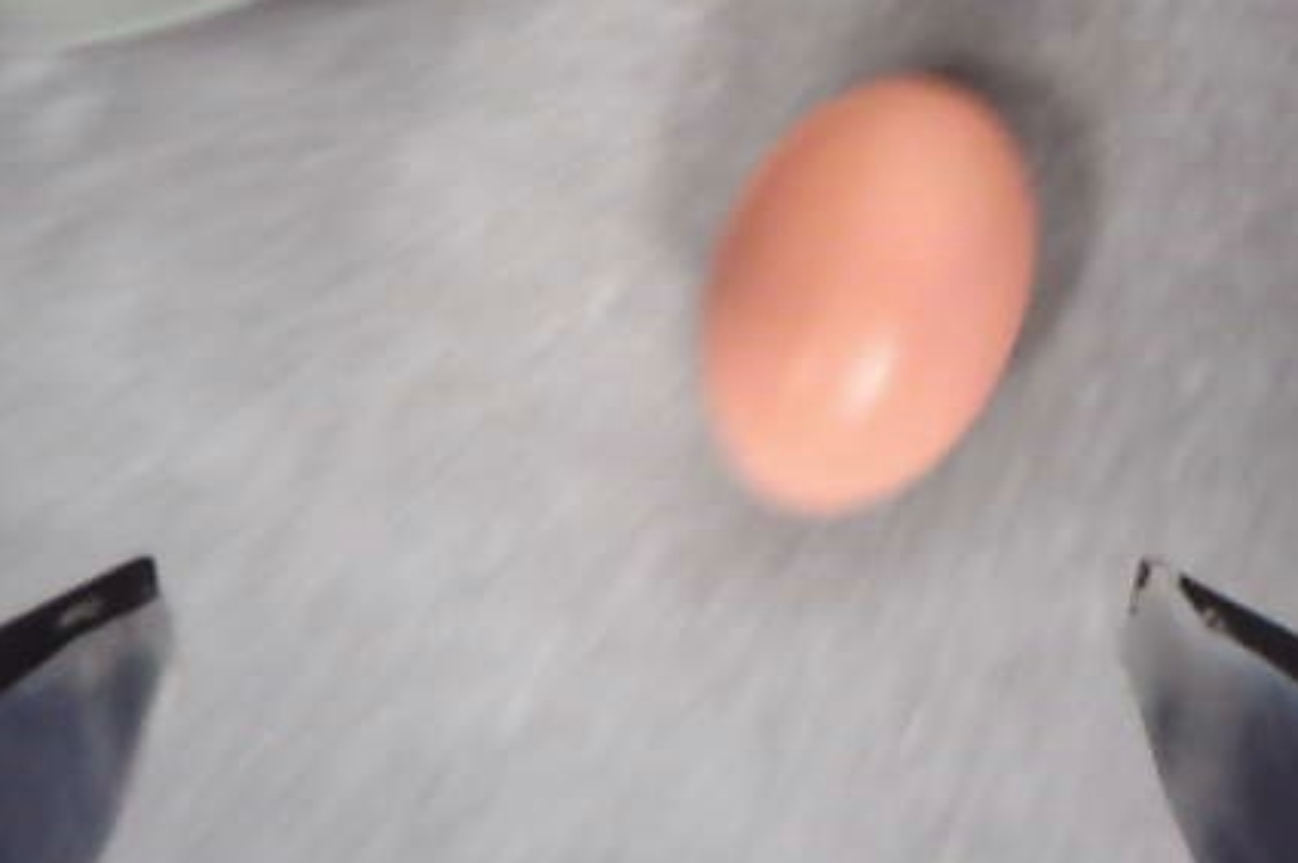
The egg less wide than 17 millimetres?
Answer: no
